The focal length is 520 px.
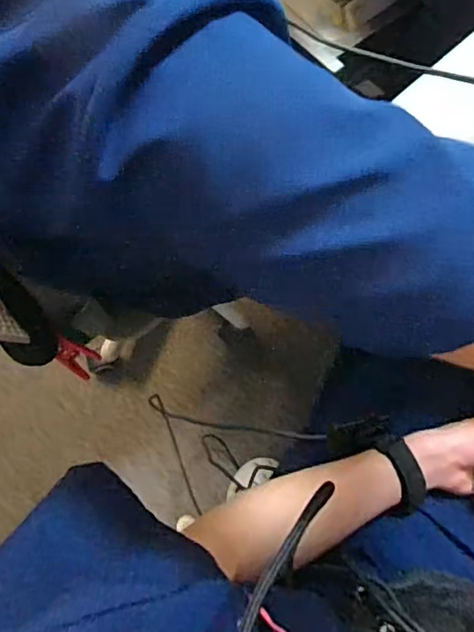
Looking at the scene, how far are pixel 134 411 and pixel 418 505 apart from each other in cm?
60.5

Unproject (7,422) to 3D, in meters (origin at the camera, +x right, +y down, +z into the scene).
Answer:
(-0.429, 0.186, 0.982)

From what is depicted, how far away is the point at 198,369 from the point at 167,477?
207 millimetres

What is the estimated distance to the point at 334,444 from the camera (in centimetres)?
59.6

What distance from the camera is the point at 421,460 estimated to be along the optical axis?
0.560 m

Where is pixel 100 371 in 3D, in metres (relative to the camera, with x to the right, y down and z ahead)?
(-0.270, 0.098, 1.031)

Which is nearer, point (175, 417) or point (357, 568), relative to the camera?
point (357, 568)

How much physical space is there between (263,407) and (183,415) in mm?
158

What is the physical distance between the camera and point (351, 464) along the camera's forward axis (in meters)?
0.536

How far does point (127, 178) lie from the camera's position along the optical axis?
0.193 m

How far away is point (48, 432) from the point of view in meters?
0.983

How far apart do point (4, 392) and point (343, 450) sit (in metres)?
0.672

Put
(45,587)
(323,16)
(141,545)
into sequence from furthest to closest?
(323,16) → (141,545) → (45,587)

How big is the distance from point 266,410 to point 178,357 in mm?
196

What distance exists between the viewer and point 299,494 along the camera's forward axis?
0.502 meters

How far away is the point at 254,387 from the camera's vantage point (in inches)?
42.86

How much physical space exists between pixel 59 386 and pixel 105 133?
0.886m

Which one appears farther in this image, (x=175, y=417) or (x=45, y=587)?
(x=175, y=417)

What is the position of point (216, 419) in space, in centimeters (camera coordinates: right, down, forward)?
(-4.6, 18.1, 105.2)

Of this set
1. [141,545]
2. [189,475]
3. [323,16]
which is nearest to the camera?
[141,545]

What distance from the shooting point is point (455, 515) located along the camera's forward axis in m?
0.590

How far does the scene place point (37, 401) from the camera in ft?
3.250
